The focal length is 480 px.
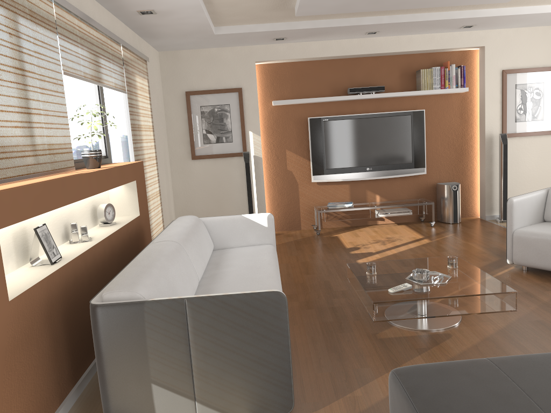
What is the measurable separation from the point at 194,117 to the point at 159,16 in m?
1.91

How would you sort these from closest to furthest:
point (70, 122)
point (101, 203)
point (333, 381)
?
point (333, 381), point (70, 122), point (101, 203)

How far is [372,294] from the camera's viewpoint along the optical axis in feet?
10.1

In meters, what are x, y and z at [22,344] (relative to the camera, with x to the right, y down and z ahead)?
(-1.13, 0.62, 2.14)

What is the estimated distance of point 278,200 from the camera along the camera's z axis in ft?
21.9

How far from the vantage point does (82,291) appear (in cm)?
286

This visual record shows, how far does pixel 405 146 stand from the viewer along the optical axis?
6.54 m

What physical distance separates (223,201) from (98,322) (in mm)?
4299

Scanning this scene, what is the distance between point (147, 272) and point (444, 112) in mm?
5330

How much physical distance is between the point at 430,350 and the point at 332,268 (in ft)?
6.37

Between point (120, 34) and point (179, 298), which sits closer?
point (179, 298)

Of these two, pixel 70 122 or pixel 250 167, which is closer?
pixel 70 122

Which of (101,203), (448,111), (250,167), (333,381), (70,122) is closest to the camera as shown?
(333,381)

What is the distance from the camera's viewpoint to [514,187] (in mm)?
6512

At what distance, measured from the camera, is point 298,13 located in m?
4.64

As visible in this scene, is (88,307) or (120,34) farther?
(120,34)

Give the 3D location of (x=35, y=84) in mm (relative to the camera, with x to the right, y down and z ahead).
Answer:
(-1318, -671, 2617)

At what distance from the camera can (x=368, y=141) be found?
6.52 meters

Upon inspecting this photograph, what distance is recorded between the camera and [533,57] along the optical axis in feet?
20.5

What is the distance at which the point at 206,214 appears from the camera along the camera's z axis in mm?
6437

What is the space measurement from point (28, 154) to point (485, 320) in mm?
3029

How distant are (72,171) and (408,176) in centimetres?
469

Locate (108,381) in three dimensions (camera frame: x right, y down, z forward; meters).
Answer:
(-0.77, 0.81, 2.20)
